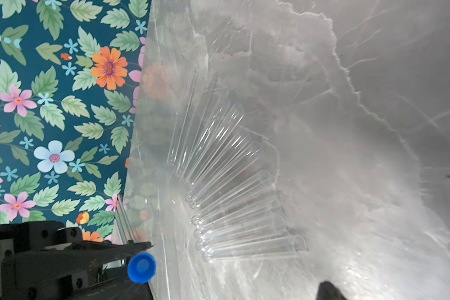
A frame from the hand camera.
- Could you tell me how far to the left or right the blue stopper @ (143, 263) is from the fingers? Answer in a sentence.
- To line the gripper up with the blue stopper @ (143, 263), it needs to move 48 mm to the left.
- Along the approach vector, what's the offset from the TCP to the blue stopper @ (143, 263)? Answer in a sentence.
- The approach-axis offset between the TCP and the blue stopper @ (143, 263) is 37 mm.
- Tell me whether the jaws would still fall short of the test tube @ (288, 246) once pushed 190 mm along their axis. Return a boolean.
- False
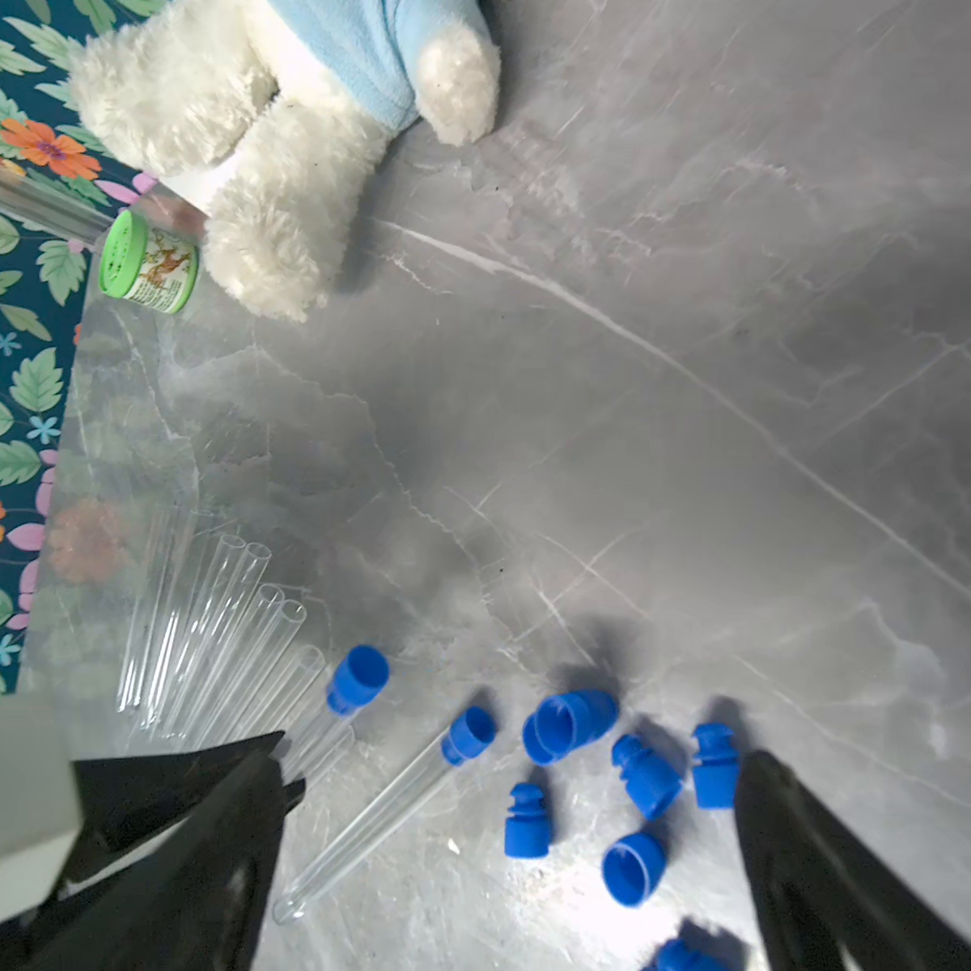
- Could you tell me how far to the left or right the test tube @ (465, 739) is from the fingers? Answer in a sentence.
- To line the gripper up with the test tube @ (465, 739), it needs to move 12 mm to the left.
- Along the approach vector, what's the offset from the TCP to the blue stopper @ (655, 783)? Answer in a sentence.
- The approach-axis offset between the TCP and the blue stopper @ (655, 783) is 46 mm.
- Tell me whether the jaws would still fall short of the blue shirt @ (368, 38) once pushed 100 mm along their axis. Return a boolean.
- True
